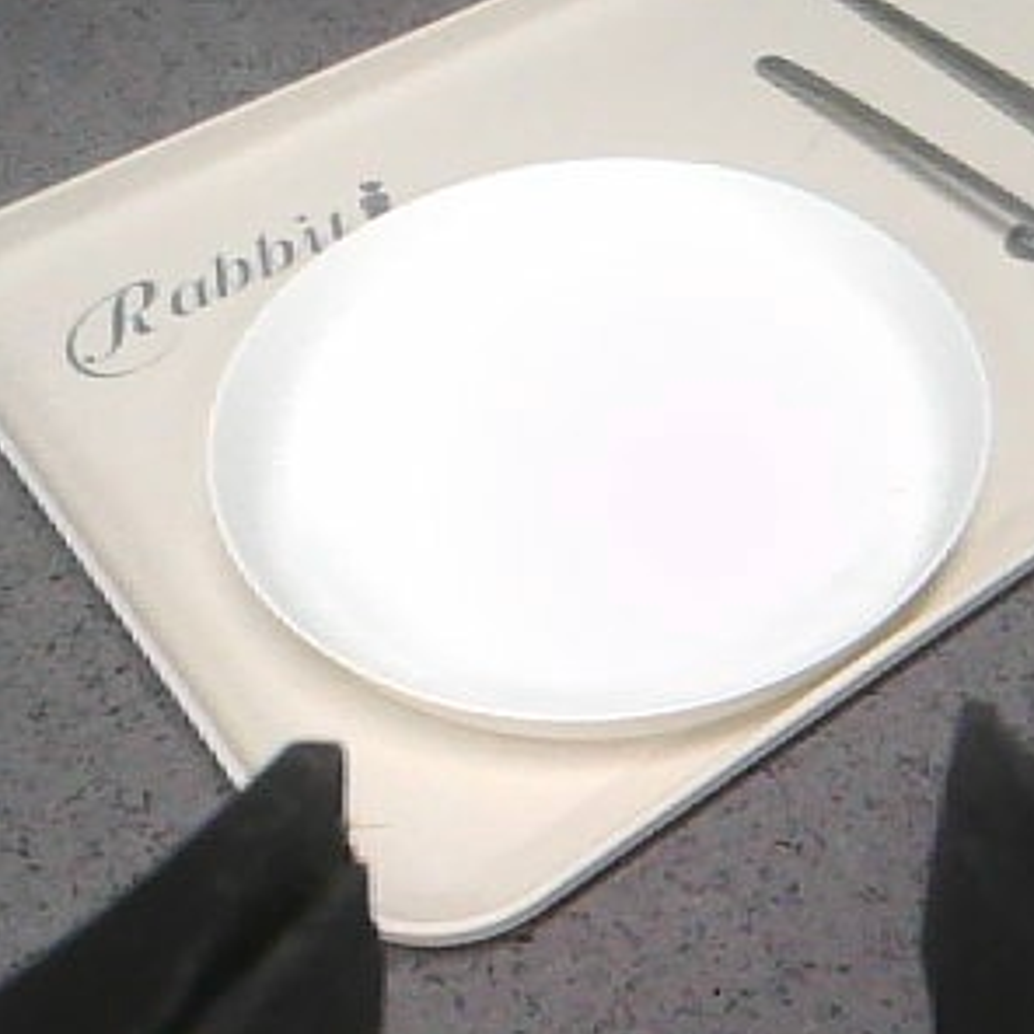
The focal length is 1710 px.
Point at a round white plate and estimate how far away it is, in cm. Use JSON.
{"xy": [599, 441], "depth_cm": 41.4}
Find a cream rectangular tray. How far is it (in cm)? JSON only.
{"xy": [85, 312], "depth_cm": 45.8}
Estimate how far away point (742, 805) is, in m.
0.349
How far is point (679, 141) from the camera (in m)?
0.499
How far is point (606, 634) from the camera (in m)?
0.374
